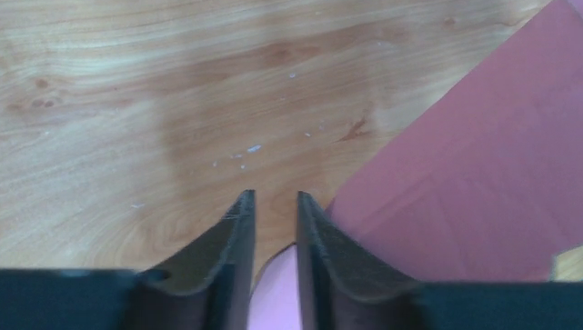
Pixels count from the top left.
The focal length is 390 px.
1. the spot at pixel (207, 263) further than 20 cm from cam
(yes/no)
no
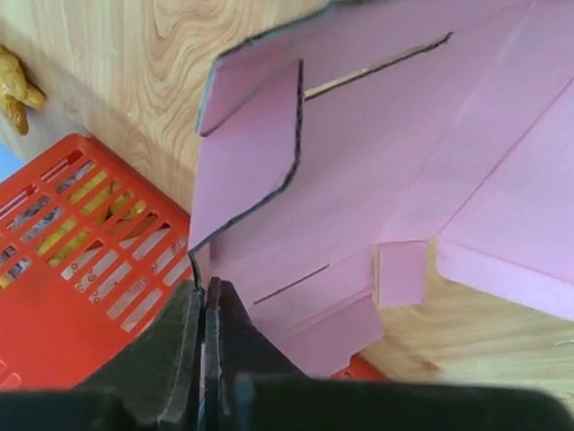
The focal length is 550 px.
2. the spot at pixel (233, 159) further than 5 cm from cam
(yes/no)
yes
